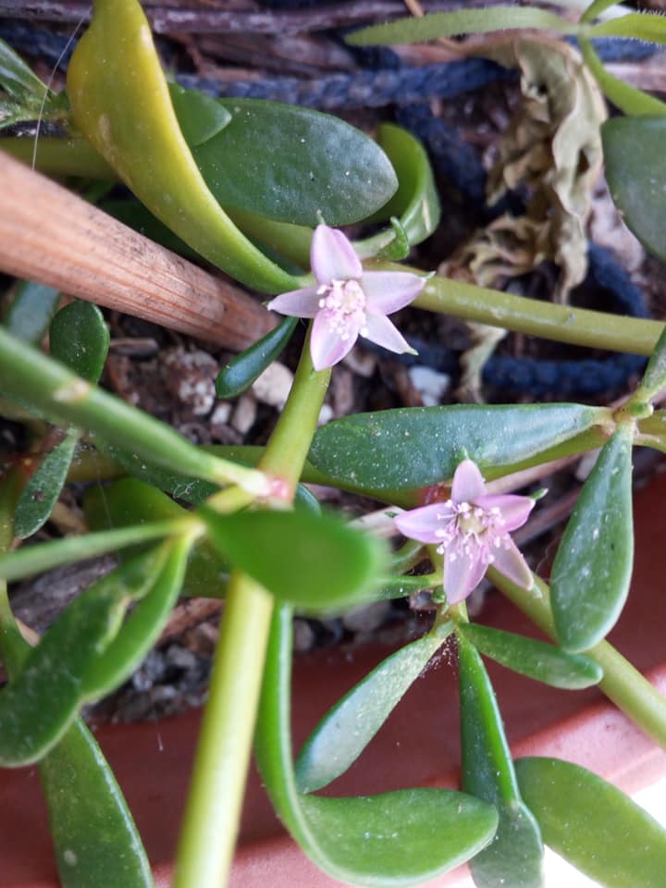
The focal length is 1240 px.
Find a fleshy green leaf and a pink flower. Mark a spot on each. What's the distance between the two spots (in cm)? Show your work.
Fleshy green leaf: at (438, 440), depth ≈ 11.5 cm
Pink flower: at (347, 301), depth ≈ 12.1 cm
Difference across the image ≈ 1.6 cm
Depth difference = 12.1 - 11.5 = 0.6 cm
Total distance = √(difference across the image² + depth difference²) = √(1.6² + 0.6²) = 1.7 cm
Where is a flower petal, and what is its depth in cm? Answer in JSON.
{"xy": [390, 289], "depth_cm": 12.1}
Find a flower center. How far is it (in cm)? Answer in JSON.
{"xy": [471, 531], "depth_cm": 11.9}
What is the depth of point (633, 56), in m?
0.17
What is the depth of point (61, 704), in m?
0.10
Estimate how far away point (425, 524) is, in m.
0.12
